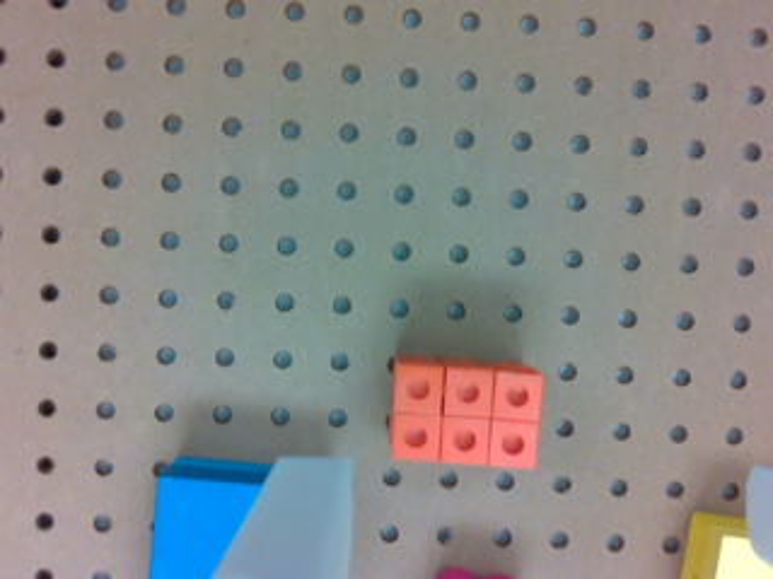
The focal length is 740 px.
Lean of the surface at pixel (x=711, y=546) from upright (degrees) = 1
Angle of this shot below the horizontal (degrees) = 88
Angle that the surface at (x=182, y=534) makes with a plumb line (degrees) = 88
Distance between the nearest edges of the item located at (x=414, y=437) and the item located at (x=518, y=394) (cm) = 2.1
